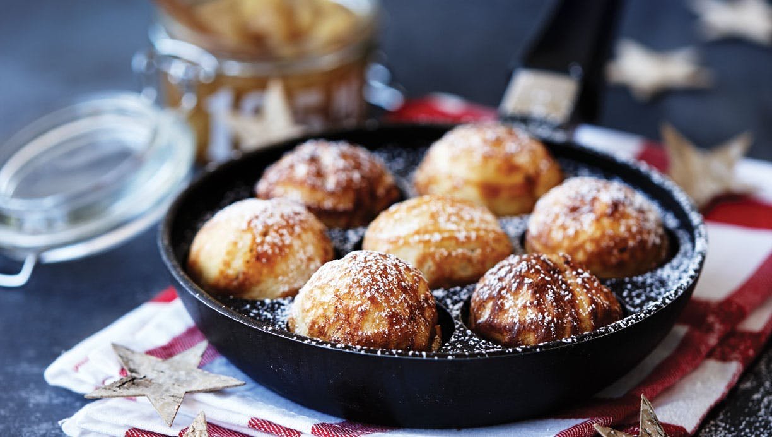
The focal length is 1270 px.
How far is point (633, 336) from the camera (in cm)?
44.1
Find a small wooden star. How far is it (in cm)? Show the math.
Position in the image: (163, 379)
Edge pixels: (86, 395), (241, 381)
Size in the image = sqrt((241 - 86)^2 + (395 - 381)^2) = 156 px
Real size ≈ 5.8 cm
Distance = focal length * real size / size in the image = 1270 * 5.8 / 156 = 47.2 cm
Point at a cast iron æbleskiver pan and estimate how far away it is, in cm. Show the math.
Position in the image: (460, 364)
Edge pixels: (186, 306), (672, 317)
Size in the image = sqrt((672 - 186)^2 + (317 - 306)^2) = 486 px
Real size ≈ 17.0 cm
Distance = focal length * real size / size in the image = 1270 * 17.0 / 486 = 44.4 cm
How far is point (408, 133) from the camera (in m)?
0.594
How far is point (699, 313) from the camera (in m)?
0.526
